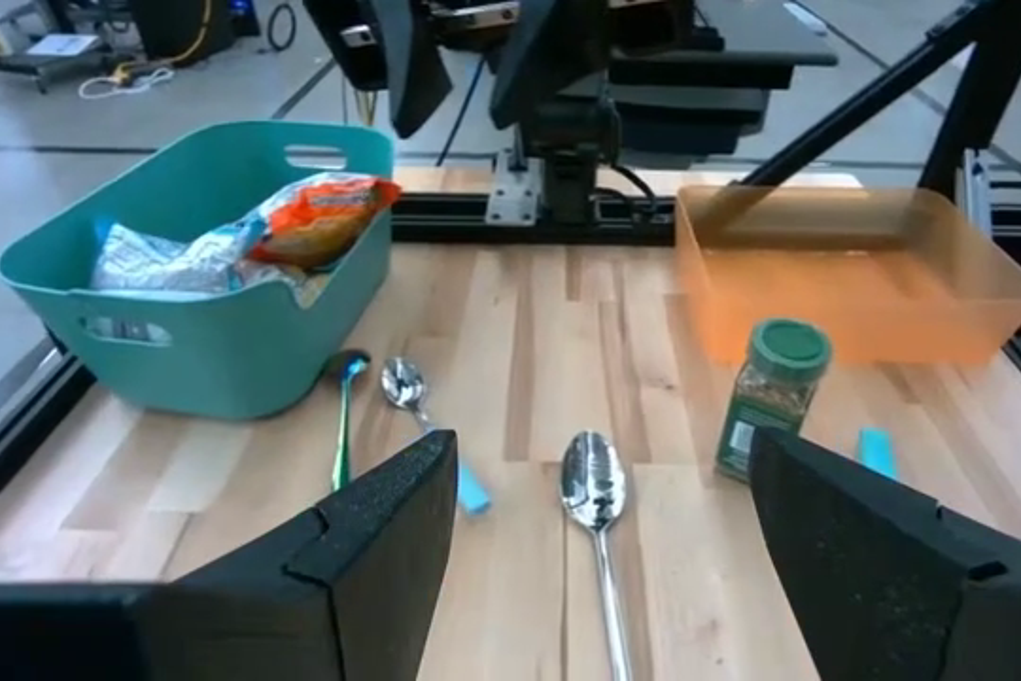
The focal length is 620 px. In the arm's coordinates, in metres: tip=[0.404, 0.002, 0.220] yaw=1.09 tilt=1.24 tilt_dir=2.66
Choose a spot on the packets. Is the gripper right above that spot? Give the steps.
Packets: pixel (299, 212)
Where the gripper would land: below the picture
Gap right in the picture ≈ -0.193 m
Gap up in the picture ≈ 0.330 m
Picture right, in the arm's axes = (cos(yaw), sin(yaw)) = (cos(1.09), sin(1.09)) = (0.462, 0.887)
Picture up, in the arm's axes = (-sin(yaw), cos(yaw)) = (-0.887, 0.462)
Move = gap right * picture right + gap up * picture up = -0.193 * (0.462, 0.887) + 0.330 * (-0.887, 0.462) = (-0.382, -0.019) m
Goal = tip + move = (0.404, 0.002) + (-0.382, -0.019) = (0.022, -0.017) m
Length of the move = sqrt((-0.382)^2 + (-0.019)^2) = 0.382 m
Lined up (within 0.02 m)? 0.382 >= 0.02, so no
